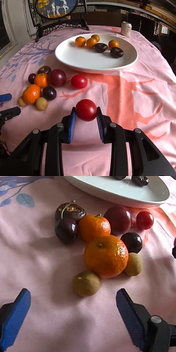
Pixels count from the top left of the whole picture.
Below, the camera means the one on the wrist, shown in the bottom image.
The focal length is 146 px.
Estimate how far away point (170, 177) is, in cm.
38.9
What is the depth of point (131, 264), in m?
0.146
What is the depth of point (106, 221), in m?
0.164
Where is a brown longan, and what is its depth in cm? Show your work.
Pixel: (86, 283)
Endpoints: (76, 274), (95, 293)
Span in pixels = sqrt((95 - 76)^2 + (293 - 274)^2) = 27 px
Physical span ≈ 2.4 cm
Depth = focal length * physical span / span in pixels = 146 * 2.4 / 27 = 13.0 cm
